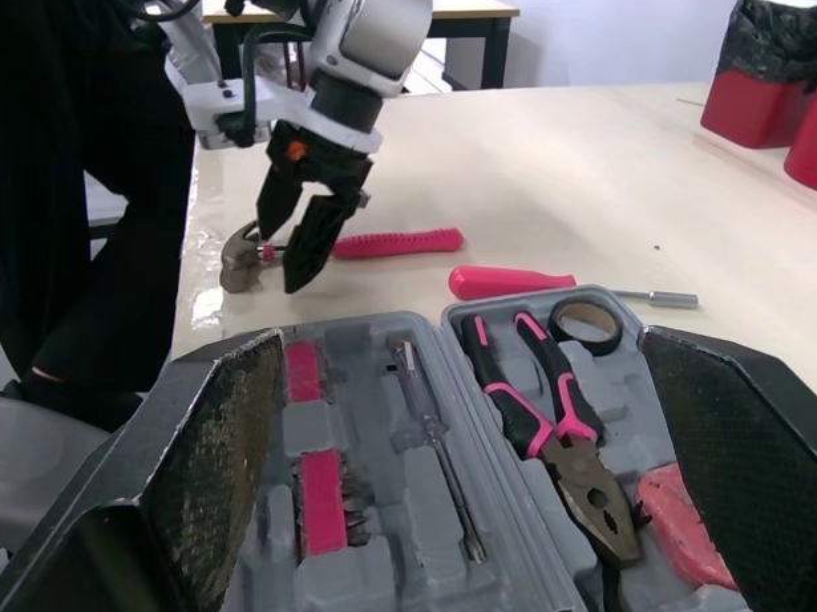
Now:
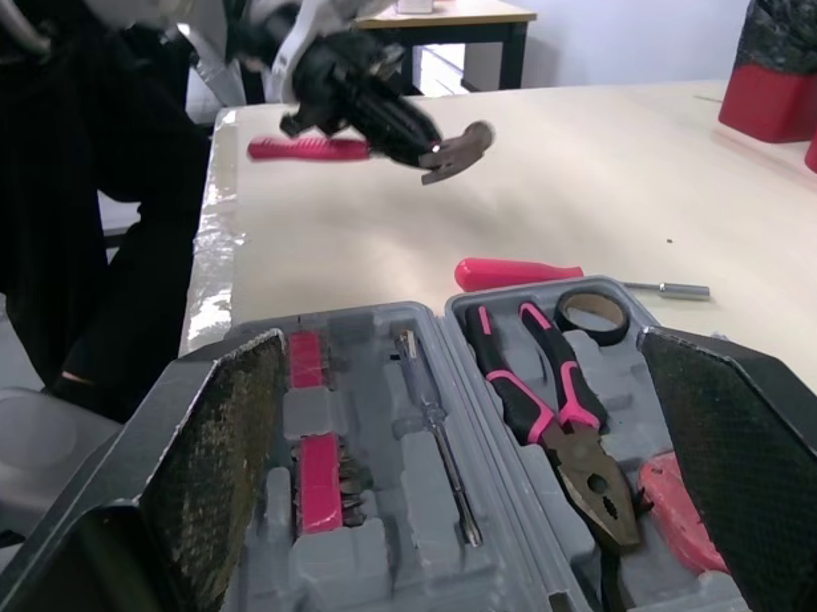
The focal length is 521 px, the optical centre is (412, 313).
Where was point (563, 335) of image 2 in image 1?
[559, 345]
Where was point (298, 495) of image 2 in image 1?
[301, 515]
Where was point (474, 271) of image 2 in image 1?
[468, 280]
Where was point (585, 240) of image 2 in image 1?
[575, 247]
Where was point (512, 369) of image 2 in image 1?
[509, 381]
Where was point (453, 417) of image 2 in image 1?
[454, 431]
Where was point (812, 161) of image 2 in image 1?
[791, 167]
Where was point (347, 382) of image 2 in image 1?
[345, 395]
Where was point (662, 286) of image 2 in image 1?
[651, 294]
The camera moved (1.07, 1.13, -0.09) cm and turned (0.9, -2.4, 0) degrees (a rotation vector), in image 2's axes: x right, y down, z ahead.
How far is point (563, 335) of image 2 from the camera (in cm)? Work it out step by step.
Same point in image 1: (559, 345)
Lens distortion: small
Without the rotation = (559, 345) rotated by (-0.9, 2.4, 0) degrees = (583, 354)
Parallax in x = 583 - 563 = 20 px
Pixels from centre = 583 - 412 = 171 px
Depth = (focal length * move right - pixels from centre * move ahead) / parallax = (521 * 1.07 - 171 * (-0.09)) / 20 = (557.47 - (-15.39)) / 20 = 572.86 / 20 = 28.6 cm
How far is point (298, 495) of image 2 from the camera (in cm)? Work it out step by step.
Same point in image 1: (301, 515)
Lens distortion: small
Without the rotation = (301, 515) rotated by (-0.9, 2.4, 0) degrees = (323, 523)
Parallax in y = 523 - 495 = 28 px
Pixels from centre = 523 - 313 = 210 px
Depth = (focal length * move down - pixels from centre * move ahead) / parallax = (521 * 1.13 - 210 * (-0.09)) / 28 = (588.73 - (-18.9)) / 28 = 607.63 / 28 = 21.7 cm
